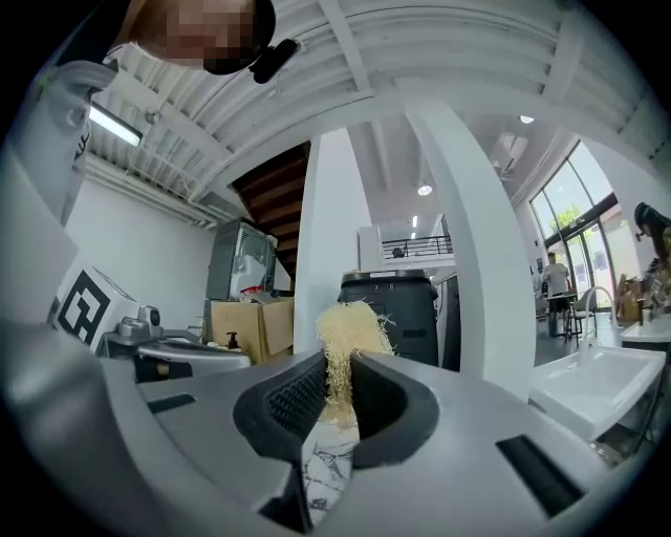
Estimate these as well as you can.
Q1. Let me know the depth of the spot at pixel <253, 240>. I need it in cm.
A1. 167.6 cm

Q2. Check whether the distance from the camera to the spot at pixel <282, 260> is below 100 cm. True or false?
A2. false

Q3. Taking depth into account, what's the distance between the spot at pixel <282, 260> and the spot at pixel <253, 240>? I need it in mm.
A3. 1228 mm

